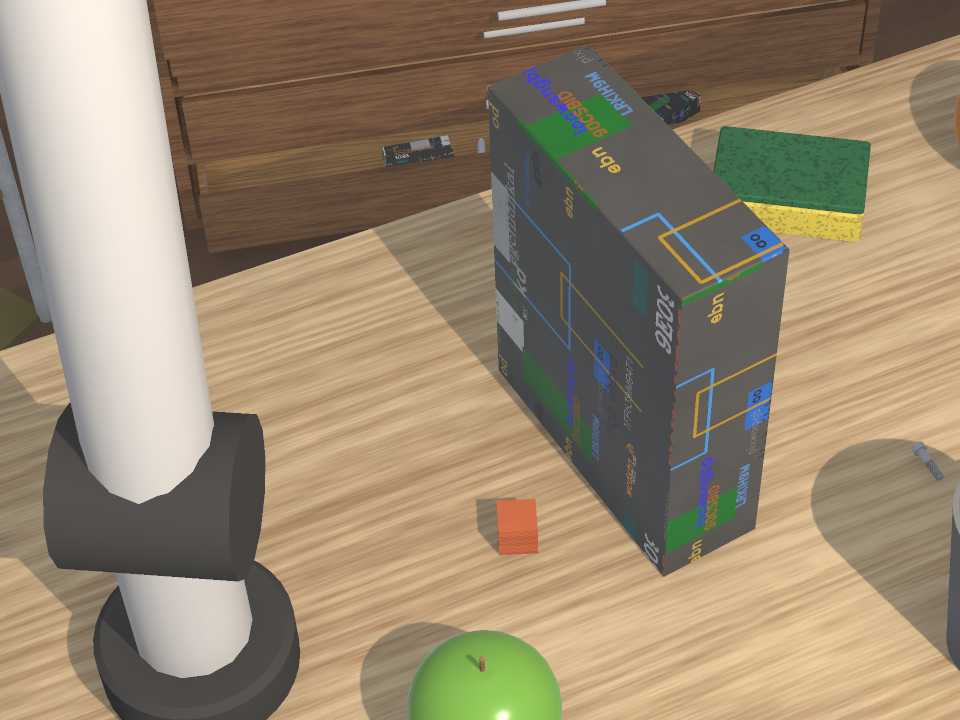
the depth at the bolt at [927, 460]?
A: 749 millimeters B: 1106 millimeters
B
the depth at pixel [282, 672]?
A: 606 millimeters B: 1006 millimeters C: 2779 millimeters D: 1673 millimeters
B
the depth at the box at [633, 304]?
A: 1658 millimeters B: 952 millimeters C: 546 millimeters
B
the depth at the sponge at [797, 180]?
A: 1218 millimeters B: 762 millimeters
A
